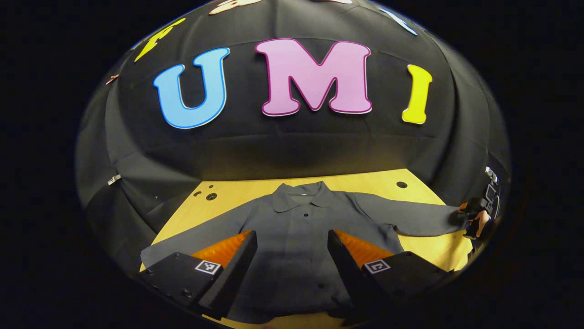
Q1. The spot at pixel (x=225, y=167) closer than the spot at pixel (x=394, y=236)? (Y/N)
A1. N

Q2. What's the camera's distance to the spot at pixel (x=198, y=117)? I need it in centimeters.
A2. approximately 41.1cm

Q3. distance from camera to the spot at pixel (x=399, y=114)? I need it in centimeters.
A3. approximately 40.7cm

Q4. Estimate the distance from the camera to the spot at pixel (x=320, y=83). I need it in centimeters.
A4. approximately 35.8cm

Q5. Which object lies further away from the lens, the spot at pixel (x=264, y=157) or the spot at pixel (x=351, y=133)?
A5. the spot at pixel (x=264, y=157)

